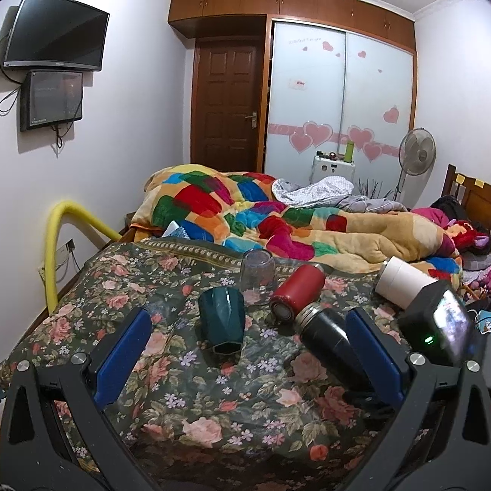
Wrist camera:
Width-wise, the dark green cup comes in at 66 millimeters.
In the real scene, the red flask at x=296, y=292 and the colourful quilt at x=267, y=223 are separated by 507 millimeters, point to point.
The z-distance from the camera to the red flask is 363 millimeters.
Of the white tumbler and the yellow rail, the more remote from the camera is the yellow rail.
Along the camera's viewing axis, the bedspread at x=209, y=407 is 245 millimeters out.
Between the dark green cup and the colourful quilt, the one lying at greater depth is the colourful quilt.
